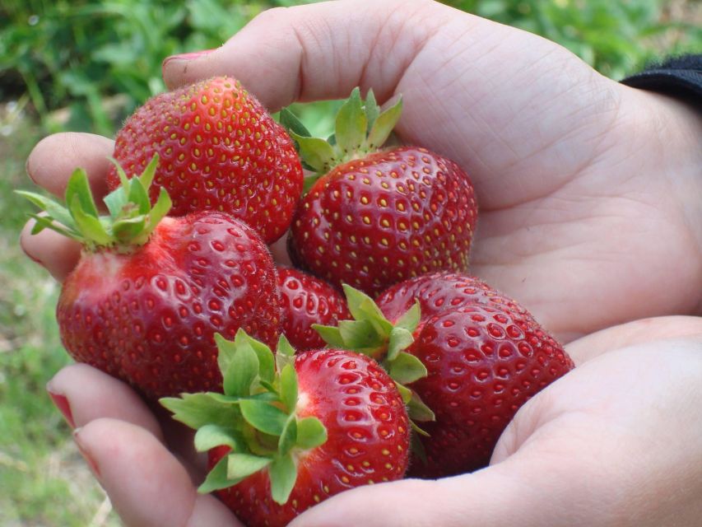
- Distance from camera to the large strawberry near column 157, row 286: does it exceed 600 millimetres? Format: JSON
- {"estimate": false}
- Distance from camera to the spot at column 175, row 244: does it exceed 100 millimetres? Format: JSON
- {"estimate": true}
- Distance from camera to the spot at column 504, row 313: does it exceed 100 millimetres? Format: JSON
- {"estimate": true}
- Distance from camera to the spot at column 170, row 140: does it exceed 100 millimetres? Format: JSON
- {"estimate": true}
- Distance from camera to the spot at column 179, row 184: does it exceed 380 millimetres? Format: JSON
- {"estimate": false}
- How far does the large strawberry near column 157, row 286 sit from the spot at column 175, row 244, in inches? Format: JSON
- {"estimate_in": 0.4}
